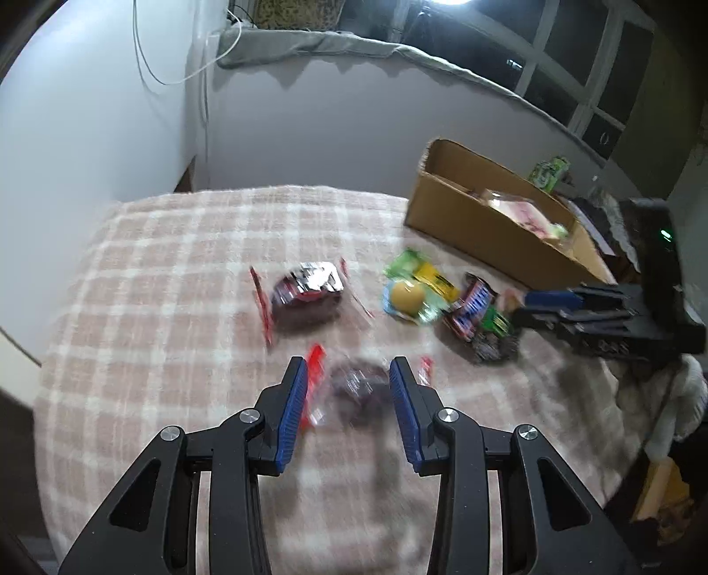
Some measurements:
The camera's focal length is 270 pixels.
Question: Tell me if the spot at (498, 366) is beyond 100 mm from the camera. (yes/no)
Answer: yes

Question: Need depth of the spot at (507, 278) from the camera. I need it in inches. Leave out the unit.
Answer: 10.3

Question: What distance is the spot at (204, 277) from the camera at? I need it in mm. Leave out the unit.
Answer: 190

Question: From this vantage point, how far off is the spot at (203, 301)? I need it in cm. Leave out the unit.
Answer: 17.8

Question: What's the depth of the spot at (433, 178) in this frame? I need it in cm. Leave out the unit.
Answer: 22.3

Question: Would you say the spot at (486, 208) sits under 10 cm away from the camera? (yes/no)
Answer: no

